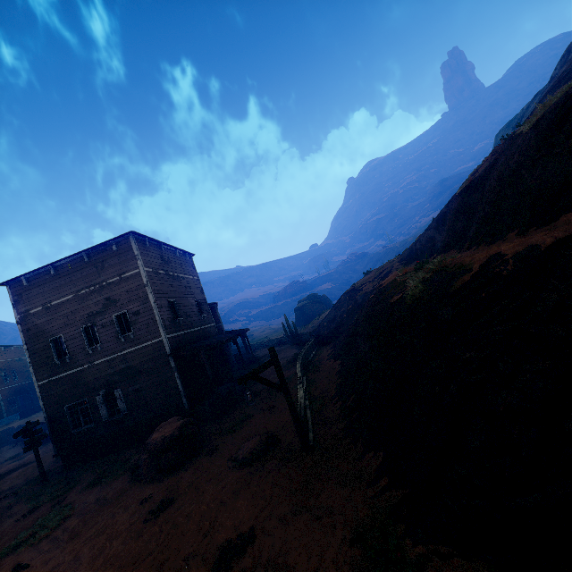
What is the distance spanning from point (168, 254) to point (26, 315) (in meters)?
8.46

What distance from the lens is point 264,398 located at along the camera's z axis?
1548 centimetres

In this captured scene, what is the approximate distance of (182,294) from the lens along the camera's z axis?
774 inches

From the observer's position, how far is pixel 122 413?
15.5 meters

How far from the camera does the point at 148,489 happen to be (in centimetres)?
973

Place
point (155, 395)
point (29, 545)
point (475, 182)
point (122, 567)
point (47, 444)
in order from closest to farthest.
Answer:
point (122, 567) → point (29, 545) → point (475, 182) → point (155, 395) → point (47, 444)

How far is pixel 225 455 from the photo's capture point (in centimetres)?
1020

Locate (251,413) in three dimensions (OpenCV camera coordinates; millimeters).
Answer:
(-1654, 6123, 13750)

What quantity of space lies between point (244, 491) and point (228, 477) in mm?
1432

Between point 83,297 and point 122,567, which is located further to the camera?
point 83,297

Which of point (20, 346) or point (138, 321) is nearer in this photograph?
point (138, 321)

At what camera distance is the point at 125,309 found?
15836 millimetres

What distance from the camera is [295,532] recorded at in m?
5.36

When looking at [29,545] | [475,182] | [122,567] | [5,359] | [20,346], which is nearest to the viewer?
[122,567]

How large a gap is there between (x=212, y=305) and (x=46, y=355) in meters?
13.6

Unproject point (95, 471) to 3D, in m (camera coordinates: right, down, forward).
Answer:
(-8.98, 8.73, 13.46)

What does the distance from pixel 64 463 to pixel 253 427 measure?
12.3 m

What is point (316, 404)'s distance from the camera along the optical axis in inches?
431

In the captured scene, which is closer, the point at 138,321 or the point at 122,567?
the point at 122,567

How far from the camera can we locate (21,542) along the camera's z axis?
30.3ft

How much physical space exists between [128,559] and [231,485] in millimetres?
2614

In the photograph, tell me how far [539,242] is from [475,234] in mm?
4803

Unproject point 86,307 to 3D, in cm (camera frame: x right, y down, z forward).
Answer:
(-1122, 123, 1606)
